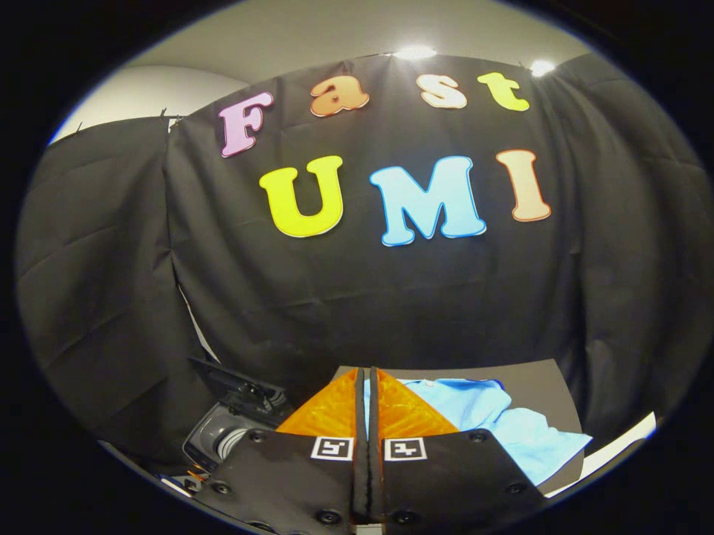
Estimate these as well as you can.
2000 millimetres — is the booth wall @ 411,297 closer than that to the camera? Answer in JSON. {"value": true}
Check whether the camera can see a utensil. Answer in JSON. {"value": false}
